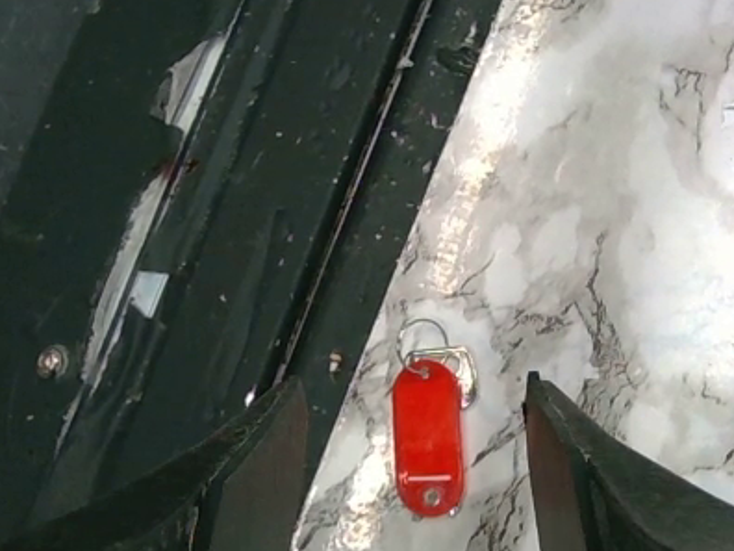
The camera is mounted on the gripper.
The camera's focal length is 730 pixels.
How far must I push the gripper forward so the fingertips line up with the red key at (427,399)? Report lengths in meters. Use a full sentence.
The along-axis distance from the fingertips to the red key at (427,399) works out to 0.046 meters.
